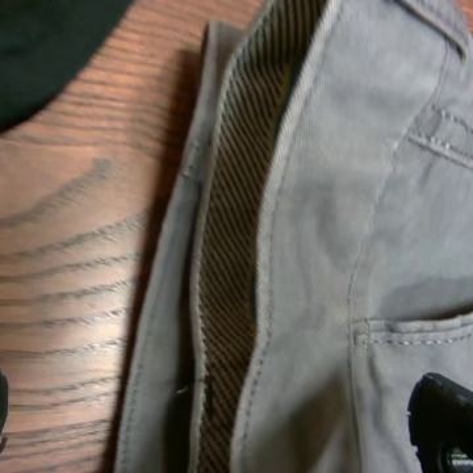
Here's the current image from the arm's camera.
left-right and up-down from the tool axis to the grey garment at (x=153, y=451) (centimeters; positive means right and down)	(-1.7, 4.0)
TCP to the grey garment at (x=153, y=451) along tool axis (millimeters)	14
